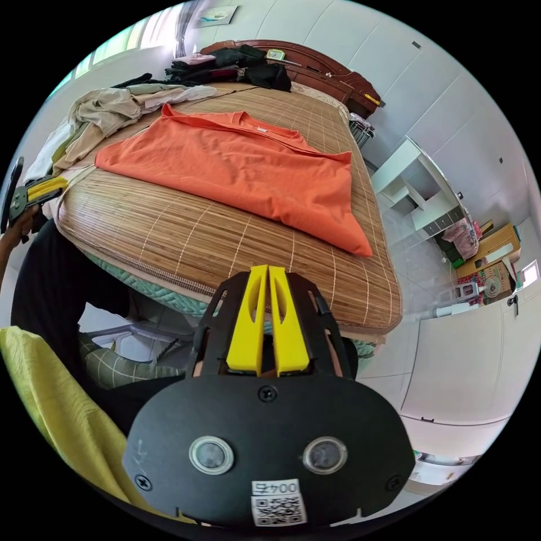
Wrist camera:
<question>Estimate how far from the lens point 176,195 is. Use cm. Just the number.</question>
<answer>18.7</answer>
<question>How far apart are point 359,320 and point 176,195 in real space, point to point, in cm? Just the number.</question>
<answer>31.6</answer>
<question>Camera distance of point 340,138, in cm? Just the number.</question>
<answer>48.9</answer>
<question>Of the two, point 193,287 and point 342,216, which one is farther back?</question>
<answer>point 342,216</answer>
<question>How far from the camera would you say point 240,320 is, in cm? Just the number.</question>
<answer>7.6</answer>
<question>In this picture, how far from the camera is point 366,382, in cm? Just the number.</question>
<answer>74.4</answer>
